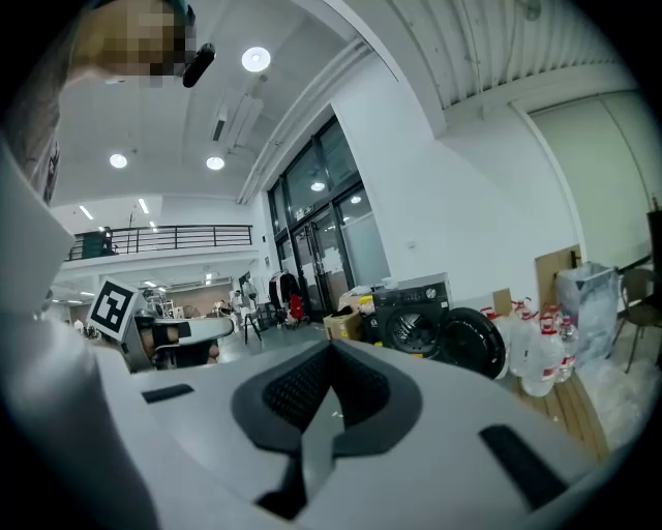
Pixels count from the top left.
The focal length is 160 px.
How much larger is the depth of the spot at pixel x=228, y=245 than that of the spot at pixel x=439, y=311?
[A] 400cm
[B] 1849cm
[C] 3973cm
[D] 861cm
[A]
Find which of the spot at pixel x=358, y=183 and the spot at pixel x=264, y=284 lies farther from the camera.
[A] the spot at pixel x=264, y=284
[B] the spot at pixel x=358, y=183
[A]
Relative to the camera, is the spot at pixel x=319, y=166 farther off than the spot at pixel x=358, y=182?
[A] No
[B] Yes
[B]
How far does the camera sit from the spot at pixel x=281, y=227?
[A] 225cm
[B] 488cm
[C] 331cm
[B]
